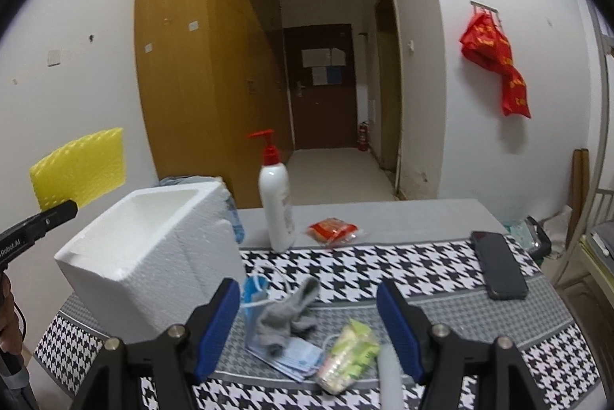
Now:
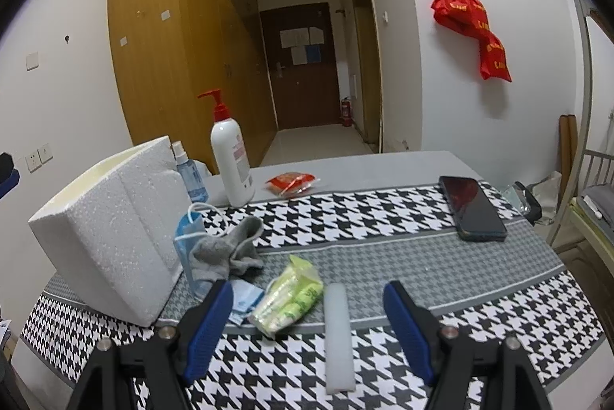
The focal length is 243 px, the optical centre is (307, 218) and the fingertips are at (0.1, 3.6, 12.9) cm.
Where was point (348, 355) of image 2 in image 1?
[400, 407]
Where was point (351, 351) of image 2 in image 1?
[402, 403]
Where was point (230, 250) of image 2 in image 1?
[294, 314]
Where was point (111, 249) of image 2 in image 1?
[169, 314]
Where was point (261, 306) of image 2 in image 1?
[327, 368]
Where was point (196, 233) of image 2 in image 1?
[264, 301]
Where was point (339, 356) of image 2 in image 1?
[392, 408]
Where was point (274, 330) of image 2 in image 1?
[340, 390]
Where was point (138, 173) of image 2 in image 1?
[194, 228]
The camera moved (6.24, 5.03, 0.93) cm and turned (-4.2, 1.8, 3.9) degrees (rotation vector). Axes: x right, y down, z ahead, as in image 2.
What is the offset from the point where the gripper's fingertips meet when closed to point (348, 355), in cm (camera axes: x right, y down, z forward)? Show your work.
In image 1: (400, 407)
Lens distortion: too large to triangulate
Depth by eye ≈ 17.1 cm
Right of the camera ≈ 3.3 cm
Down from the camera ≈ 11.0 cm
From the fingertips = (right, down, depth) - fingertips = (3.3, 11.0, 17.1) - (0.1, 3.6, 12.9) = (3.2, 7.4, 4.2) cm
Between the fingers? no
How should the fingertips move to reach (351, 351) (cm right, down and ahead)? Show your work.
In image 1: (402, 403)
Lens distortion: too large to triangulate
Depth by eye ≈ 17.7 cm
Right of the camera ≈ 3.6 cm
Down from the camera ≈ 11.0 cm
From the fingertips = (right, down, depth) - fingertips = (3.6, 11.0, 17.7) - (0.1, 3.6, 12.9) = (3.5, 7.4, 4.8) cm
Between the fingers? no
